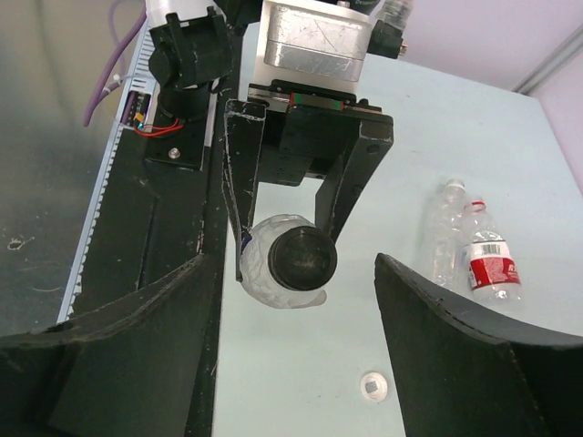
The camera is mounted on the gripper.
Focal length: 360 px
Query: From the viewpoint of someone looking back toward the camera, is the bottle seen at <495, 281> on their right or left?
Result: left
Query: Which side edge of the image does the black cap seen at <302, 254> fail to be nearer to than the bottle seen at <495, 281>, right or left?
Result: right
